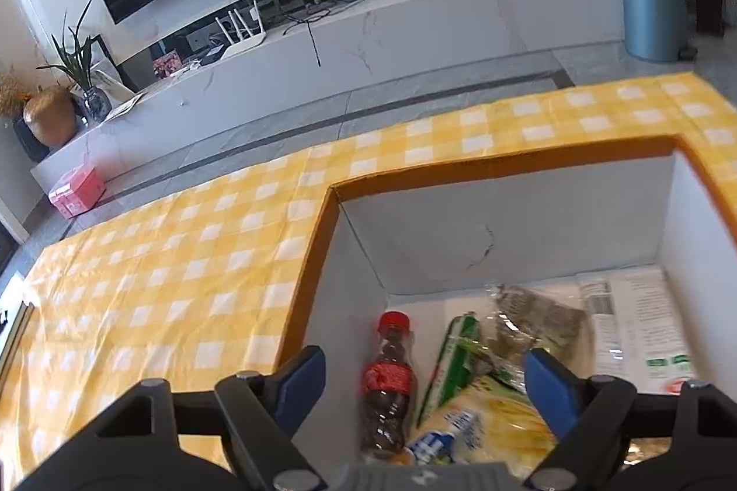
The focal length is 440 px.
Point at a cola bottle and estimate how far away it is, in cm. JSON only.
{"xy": [386, 378], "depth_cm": 25.1}
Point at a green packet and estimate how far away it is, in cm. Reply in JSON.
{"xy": [454, 362], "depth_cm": 25.2}
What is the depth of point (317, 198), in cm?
43.8
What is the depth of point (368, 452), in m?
0.232
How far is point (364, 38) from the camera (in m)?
1.450
